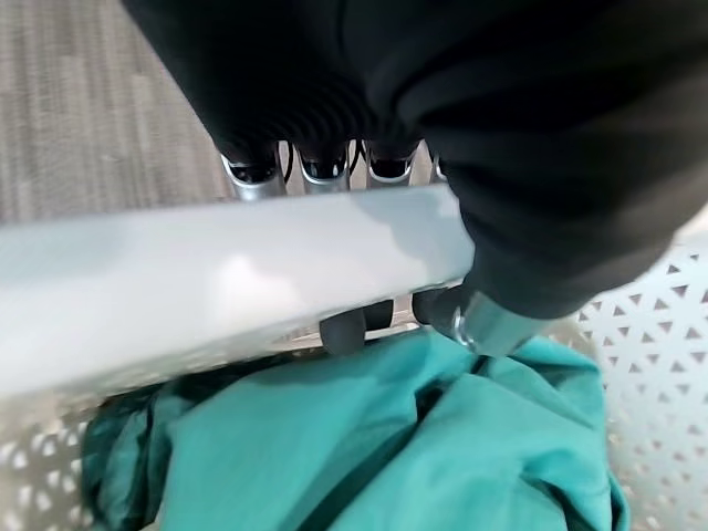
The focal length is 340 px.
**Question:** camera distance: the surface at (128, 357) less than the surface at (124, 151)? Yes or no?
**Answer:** yes

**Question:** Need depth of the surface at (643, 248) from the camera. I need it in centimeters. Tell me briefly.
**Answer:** Looks like 5.7 cm.

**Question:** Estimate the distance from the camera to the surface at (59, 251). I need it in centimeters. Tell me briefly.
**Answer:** The camera is 5.1 cm from the surface at (59, 251).

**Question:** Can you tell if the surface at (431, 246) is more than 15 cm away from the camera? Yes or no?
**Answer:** no

